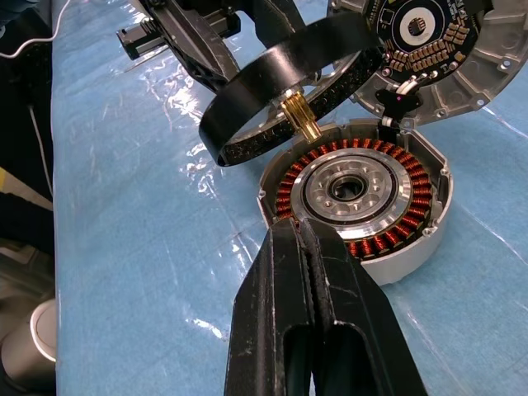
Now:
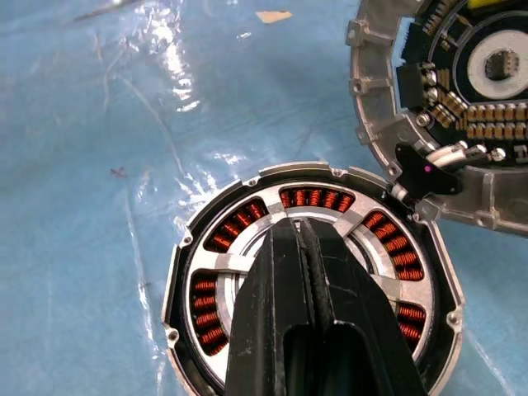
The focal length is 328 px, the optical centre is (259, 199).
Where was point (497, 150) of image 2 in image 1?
[433, 72]
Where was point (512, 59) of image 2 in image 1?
[421, 22]
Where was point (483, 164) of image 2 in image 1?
[428, 82]
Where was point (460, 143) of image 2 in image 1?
[411, 76]
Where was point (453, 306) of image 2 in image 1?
[441, 166]
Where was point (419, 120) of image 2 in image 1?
[383, 73]
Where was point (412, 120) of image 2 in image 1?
[380, 74]
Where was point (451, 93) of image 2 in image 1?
[396, 51]
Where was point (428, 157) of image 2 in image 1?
[397, 91]
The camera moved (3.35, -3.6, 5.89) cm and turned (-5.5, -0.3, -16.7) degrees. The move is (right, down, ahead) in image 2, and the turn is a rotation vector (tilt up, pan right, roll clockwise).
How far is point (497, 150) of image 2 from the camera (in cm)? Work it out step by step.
Match in image 1: (433, 72)
Lens distortion: small
Corrected for the turn = (433, 72) rotated by (5.5, 0.3, 16.7) degrees = (476, 93)
Shift in y = 93 - 150 = -57 px
Pixels from centre = 93 - 199 = -106 px
Depth = (focal length · move down - pixels from centre · move ahead) / shift = (328 · (-3.6) - (-106) · 5.89) / (-57) = (-1180.8 - (-624.34)) / (-57) = -556.46 / (-57) = 9.8 cm
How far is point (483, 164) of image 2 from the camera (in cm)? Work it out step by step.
Match in image 1: (428, 82)
Lens distortion: small
Corrected for the turn = (428, 82) rotated by (5.5, 0.3, 16.7) degrees = (468, 102)
Shift in y = 102 - 164 = -62 px
Pixels from centre = 102 - 199 = -97 px
Depth = (focal length · move down - pixels from centre · move ahead) / shift = (328 · (-3.6) - (-97) · 5.89) / (-62) = (-1180.8 - (-571.33)) / (-62) = -609.47 / (-62) = 9.8 cm
